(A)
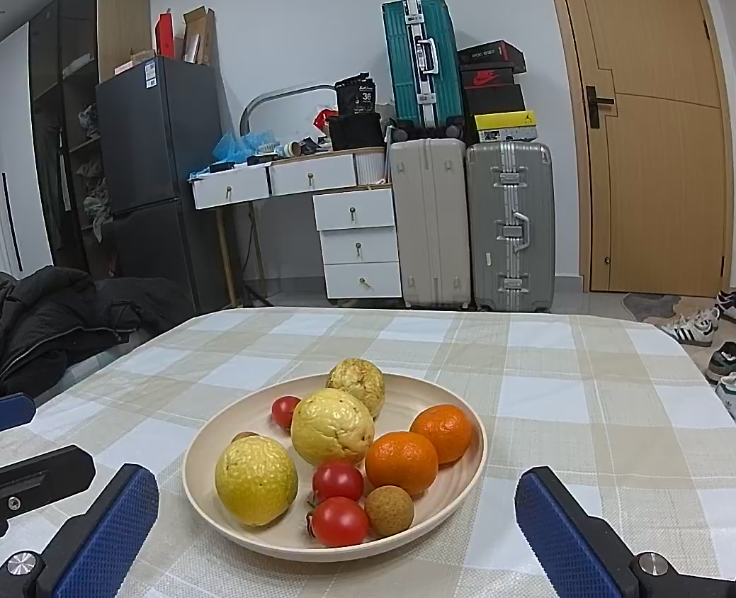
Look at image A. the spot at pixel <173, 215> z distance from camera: 2.1 metres
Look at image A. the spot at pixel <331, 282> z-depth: 2.1 metres
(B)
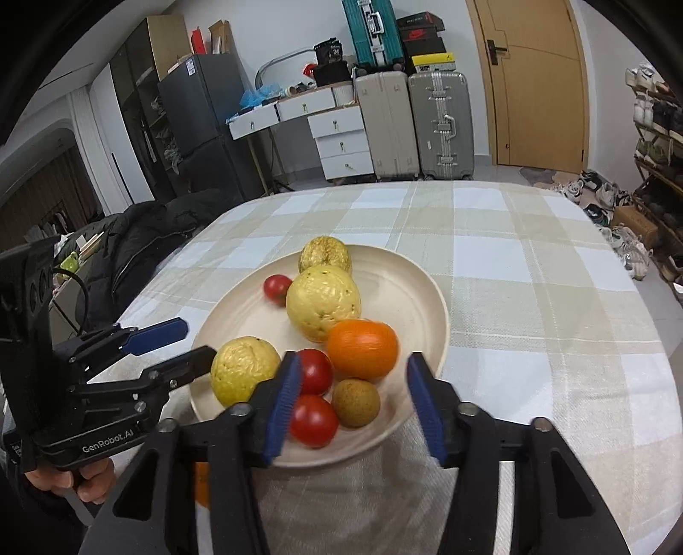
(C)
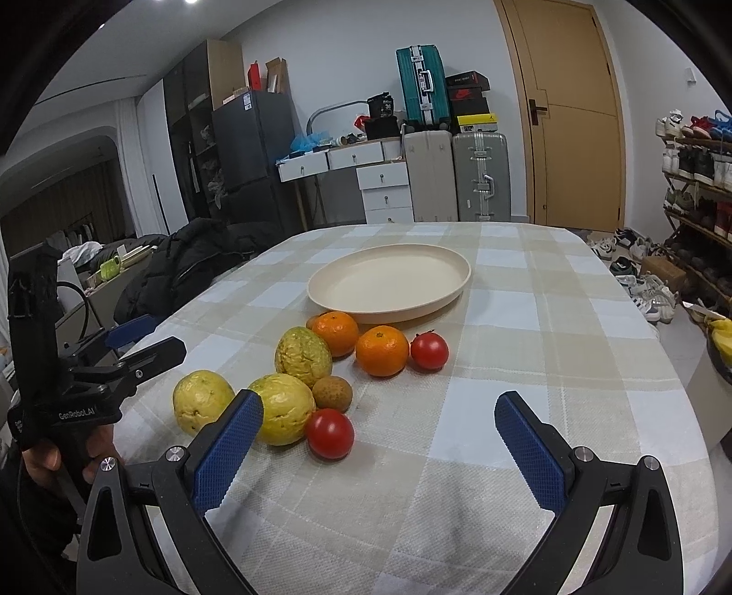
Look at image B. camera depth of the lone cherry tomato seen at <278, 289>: 0.2 metres
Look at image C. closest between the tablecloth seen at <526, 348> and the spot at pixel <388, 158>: the tablecloth seen at <526, 348>
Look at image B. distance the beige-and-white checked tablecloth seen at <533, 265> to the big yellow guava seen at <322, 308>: 0.2 metres
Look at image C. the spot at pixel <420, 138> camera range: 1.6 metres
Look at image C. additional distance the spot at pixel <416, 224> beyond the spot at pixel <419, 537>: 0.5 metres
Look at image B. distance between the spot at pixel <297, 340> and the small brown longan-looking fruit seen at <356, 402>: 0.1 metres
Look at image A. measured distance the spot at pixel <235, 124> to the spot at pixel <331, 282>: 1.2 metres
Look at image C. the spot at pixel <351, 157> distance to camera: 1.8 metres
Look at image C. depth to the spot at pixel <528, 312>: 0.3 metres
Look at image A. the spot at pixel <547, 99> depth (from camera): 2.0 metres
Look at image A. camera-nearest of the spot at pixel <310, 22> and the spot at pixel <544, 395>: the spot at pixel <544, 395>
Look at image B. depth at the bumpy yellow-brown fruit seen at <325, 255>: 0.2 metres
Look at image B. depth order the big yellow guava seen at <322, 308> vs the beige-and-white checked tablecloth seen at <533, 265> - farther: the beige-and-white checked tablecloth
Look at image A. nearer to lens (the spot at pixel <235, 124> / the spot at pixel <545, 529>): the spot at pixel <545, 529>
